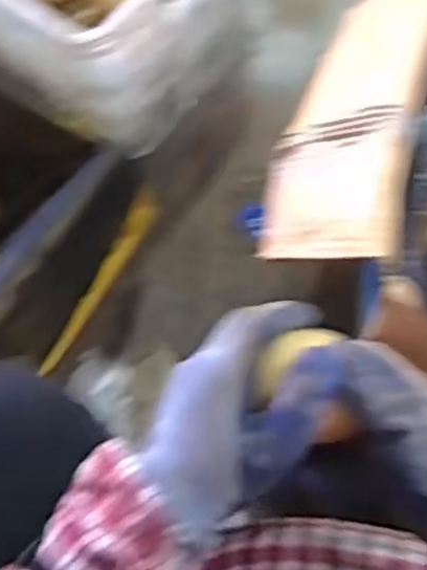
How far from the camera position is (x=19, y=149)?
0.875 m

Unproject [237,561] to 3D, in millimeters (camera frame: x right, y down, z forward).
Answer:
(17, 200, 573)

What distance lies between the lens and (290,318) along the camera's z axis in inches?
17.20

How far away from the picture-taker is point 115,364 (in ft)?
3.056

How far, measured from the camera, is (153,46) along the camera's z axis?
84.0 centimetres

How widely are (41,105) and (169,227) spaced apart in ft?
0.826

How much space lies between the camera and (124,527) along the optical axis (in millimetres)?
406

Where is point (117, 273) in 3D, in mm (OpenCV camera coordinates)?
(-129, -20, 949)

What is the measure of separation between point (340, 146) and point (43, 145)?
1.280 feet

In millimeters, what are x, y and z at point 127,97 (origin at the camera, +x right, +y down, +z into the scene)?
(-111, -240, 867)

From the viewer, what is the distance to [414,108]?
2.091ft

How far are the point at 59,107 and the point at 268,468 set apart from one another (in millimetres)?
696

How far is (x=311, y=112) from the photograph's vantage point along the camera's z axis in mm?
741

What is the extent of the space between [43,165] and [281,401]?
551 mm

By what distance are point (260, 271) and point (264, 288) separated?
2.4 cm

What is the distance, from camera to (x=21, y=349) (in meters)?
0.785

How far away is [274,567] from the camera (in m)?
0.597
